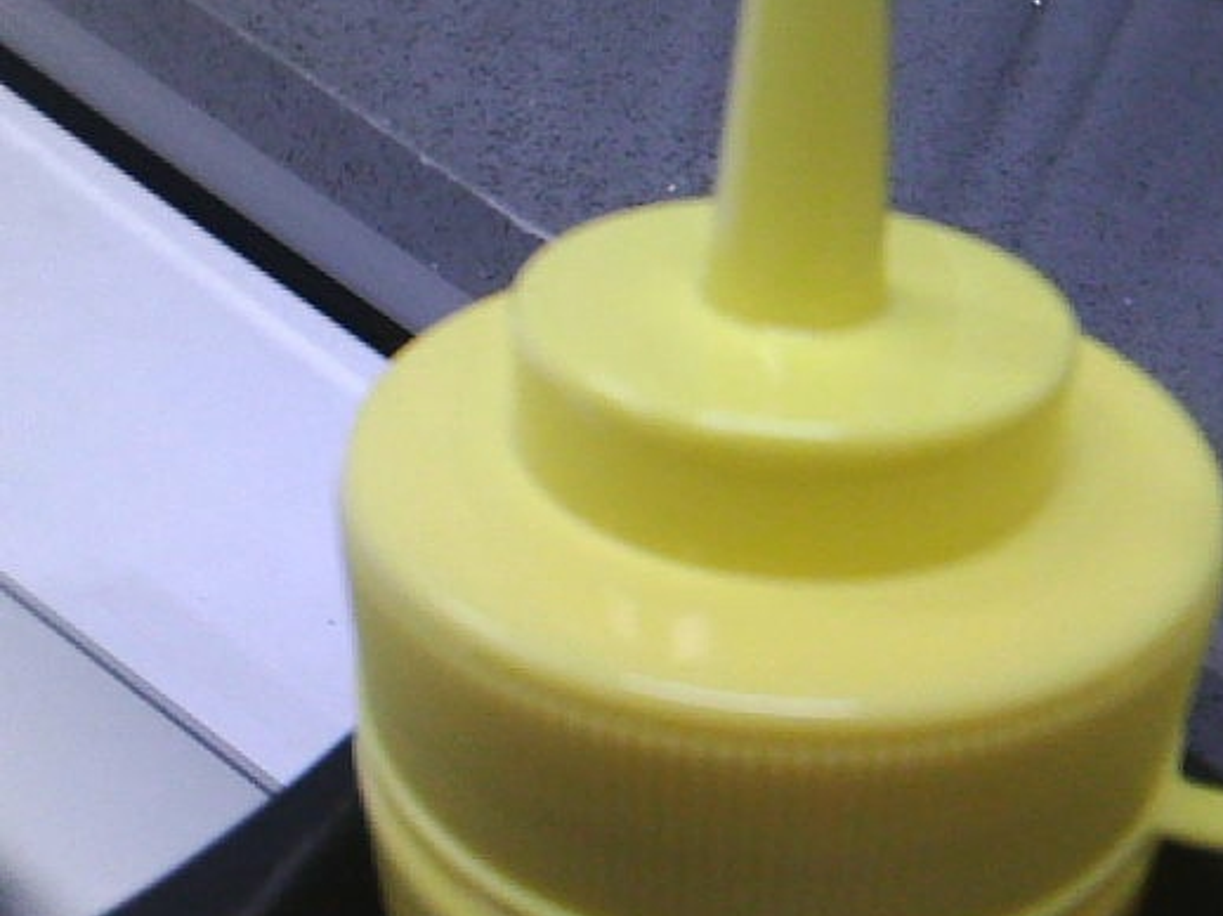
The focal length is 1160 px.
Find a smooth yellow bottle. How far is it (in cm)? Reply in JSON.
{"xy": [789, 570], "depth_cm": 6.5}
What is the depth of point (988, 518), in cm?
6.8
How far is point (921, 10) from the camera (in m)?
0.605
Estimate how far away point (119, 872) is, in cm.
25.3
